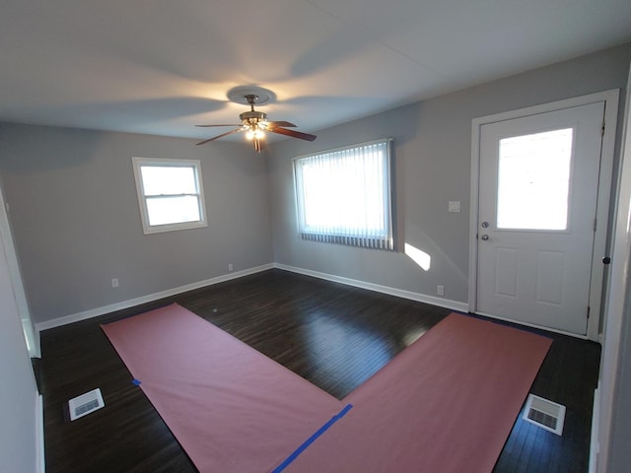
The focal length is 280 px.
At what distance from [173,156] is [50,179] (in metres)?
1.52

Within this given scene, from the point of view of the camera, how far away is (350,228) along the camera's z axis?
438 cm

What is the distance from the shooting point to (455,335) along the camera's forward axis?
284cm

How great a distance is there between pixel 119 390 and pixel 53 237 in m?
2.43

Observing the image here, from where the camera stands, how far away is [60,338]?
3.29 meters

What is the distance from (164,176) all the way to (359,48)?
12.0 ft

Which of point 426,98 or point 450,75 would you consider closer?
point 450,75

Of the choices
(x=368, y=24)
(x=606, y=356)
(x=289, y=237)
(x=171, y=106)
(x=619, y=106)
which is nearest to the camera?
(x=606, y=356)

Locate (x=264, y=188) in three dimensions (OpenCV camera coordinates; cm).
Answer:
(-103, -97, 568)

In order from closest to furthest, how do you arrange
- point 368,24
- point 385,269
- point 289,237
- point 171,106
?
1. point 368,24
2. point 171,106
3. point 385,269
4. point 289,237

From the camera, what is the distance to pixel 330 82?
263cm

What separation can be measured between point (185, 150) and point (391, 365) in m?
4.30

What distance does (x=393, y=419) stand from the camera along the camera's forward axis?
183cm

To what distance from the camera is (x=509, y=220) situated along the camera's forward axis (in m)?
2.95

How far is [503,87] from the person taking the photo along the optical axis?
2801 millimetres

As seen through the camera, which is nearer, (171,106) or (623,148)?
(623,148)

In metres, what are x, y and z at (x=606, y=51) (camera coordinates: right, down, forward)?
(2.37, -1.50, 2.29)

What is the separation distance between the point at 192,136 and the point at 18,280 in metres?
2.82

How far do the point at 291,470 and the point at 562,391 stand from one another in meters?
1.97

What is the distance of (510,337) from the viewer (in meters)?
2.73

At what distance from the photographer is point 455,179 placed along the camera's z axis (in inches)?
127

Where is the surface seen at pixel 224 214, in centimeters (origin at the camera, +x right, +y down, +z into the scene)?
(-166, -40, 511)
